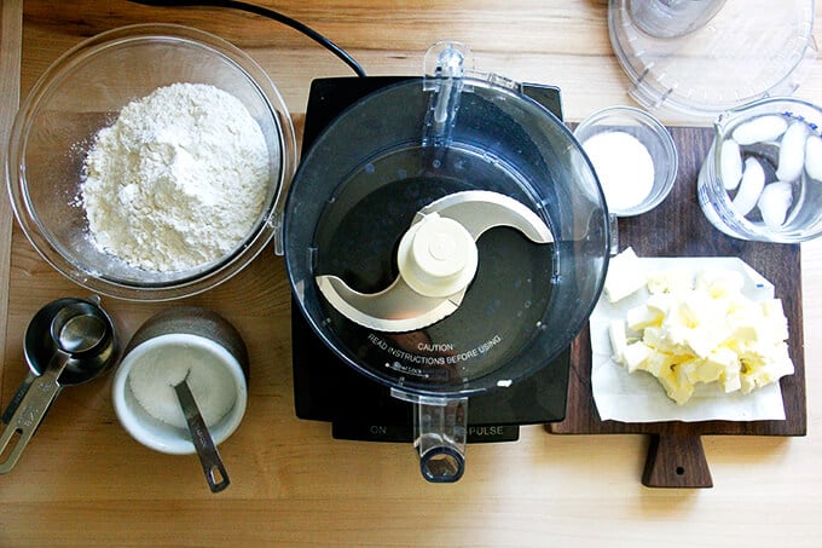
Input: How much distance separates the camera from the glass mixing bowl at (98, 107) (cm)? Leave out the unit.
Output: 81.7
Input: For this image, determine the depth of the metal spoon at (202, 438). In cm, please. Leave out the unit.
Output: 76.1
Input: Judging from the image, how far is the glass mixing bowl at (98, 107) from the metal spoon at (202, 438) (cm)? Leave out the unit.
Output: 26.4
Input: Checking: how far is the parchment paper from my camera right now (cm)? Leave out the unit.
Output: 81.6
